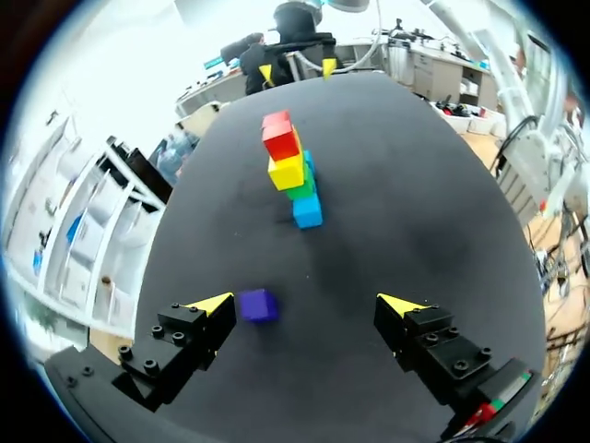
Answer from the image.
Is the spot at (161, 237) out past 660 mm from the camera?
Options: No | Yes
No
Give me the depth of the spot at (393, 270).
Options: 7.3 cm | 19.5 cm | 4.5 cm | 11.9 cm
19.5 cm
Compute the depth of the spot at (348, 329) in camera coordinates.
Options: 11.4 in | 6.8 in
6.8 in
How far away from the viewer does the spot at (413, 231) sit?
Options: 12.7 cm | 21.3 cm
21.3 cm
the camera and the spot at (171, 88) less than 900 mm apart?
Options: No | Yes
No
